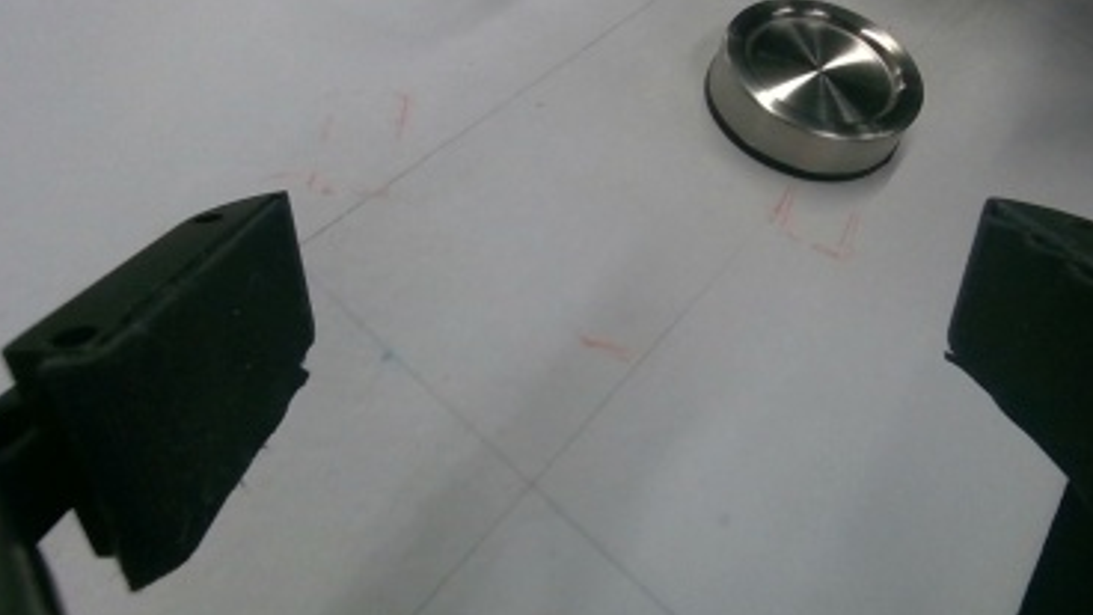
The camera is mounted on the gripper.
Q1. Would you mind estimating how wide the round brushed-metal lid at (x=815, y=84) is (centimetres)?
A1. 6.7 centimetres

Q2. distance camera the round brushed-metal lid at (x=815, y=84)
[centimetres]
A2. 21.8 centimetres

